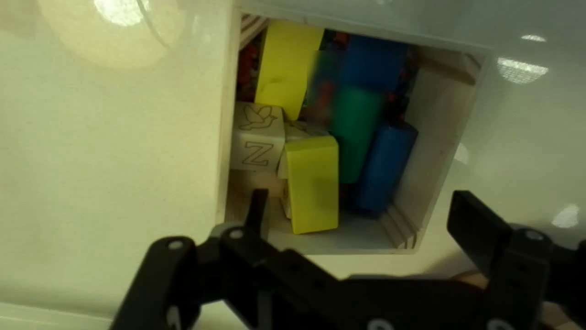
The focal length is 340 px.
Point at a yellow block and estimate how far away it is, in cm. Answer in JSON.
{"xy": [294, 38], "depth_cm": 18.0}
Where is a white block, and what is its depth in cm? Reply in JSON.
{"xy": [259, 127], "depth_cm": 18.9}
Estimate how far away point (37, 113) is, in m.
0.193
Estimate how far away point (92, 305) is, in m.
0.261
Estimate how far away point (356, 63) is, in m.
0.194
